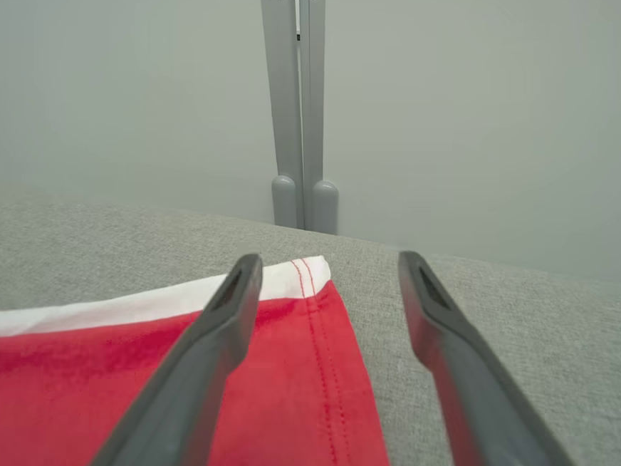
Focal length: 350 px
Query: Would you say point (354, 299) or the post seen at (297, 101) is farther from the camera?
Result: the post seen at (297, 101)
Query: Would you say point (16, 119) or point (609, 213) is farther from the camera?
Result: point (16, 119)
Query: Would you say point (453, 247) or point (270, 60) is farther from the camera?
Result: point (453, 247)
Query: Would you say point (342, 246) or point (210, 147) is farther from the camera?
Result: point (210, 147)
